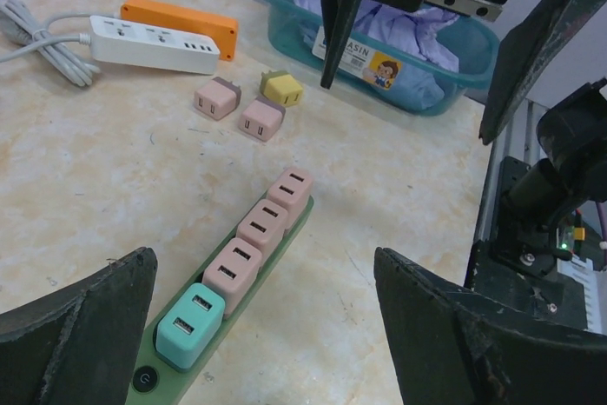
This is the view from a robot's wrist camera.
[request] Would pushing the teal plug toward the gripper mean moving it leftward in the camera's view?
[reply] No.
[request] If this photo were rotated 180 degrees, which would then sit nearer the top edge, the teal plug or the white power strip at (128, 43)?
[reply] The teal plug.
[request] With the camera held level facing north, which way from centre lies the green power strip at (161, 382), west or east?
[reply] West.
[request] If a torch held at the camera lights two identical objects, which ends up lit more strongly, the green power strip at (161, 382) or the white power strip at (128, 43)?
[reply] The green power strip.
